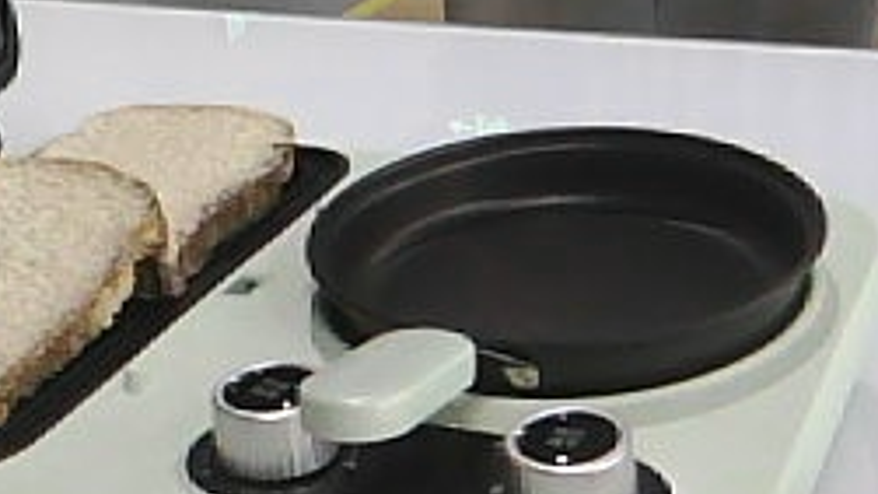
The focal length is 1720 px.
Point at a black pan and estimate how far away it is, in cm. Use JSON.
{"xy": [606, 257], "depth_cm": 57.1}
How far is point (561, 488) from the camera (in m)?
0.417
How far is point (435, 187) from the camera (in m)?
0.600
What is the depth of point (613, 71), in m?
0.913
